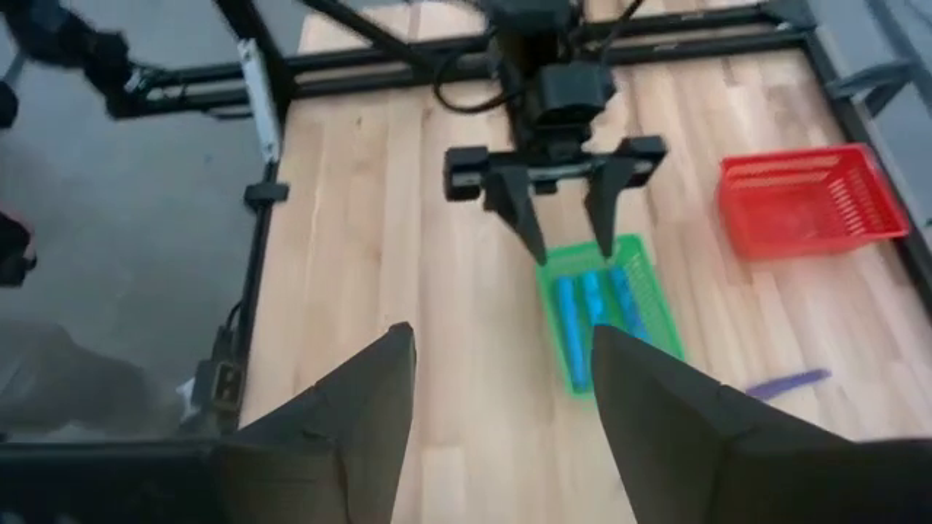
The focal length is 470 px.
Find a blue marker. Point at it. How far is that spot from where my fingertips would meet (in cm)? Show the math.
Where the fingertips would meet: at (507, 345), depth ≈ 10.9 cm
Blue marker: at (564, 283), depth ≈ 51.5 cm
Forward = object depth - fingertip depth = 51.5 - 10.9 = 40.6 cm
Right of the fingertips ≈ 10.2 cm
Down from the fingertips ≈ 0.1 cm
Straight-line distance = sqrt(forward^2 + right^2 + down^2) = sqrt(40.6^2 + 10.2^2 + 0.1^2) = 41.9 cm
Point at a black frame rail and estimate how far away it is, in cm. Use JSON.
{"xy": [784, 26], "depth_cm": 63.8}
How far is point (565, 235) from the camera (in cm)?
55.6
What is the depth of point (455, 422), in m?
0.48
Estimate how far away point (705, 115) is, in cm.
60.9
